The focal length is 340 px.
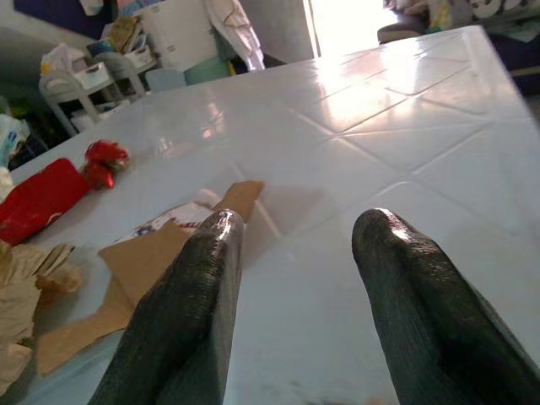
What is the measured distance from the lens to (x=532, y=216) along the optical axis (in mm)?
181

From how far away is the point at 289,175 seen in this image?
295 mm

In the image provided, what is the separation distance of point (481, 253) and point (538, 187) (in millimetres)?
67

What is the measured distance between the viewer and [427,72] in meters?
0.418

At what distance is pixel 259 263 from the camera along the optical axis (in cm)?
21.1

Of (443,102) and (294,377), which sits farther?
(443,102)

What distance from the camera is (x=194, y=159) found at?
1.297 feet

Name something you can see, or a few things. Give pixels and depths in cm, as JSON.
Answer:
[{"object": "cardboard", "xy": [160, 252], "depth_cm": 22.9}]

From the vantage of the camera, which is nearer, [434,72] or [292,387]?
[292,387]

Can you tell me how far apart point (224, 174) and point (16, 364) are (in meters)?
0.210

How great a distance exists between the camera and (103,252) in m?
0.249

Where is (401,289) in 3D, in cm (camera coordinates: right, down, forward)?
(2.6, 1.8, 6.8)

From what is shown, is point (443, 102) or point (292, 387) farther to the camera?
point (443, 102)

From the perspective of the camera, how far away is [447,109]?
1.041ft

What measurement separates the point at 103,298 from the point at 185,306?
0.186m

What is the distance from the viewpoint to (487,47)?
1.443 feet

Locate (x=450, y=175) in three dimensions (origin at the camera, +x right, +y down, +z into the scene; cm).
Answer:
(12.3, -1.6, 23.1)

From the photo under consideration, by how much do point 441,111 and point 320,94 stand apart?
0.610 feet
